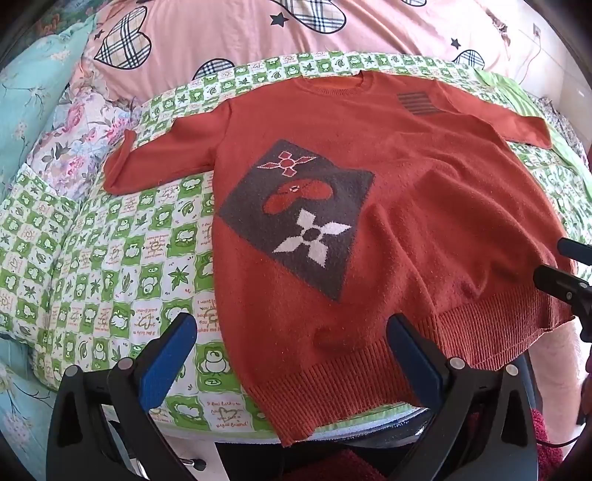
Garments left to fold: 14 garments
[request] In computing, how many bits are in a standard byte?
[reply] Eight bits
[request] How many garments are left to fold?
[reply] There are 14 garments left to fold.
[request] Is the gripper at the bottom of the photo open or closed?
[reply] It is open.
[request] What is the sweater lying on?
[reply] It is lying on a bed covered with a green and white patterned sheet.
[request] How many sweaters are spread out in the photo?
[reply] There is one sweater.
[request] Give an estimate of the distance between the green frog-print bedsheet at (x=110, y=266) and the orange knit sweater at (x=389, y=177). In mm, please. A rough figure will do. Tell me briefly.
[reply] About 366 mm.
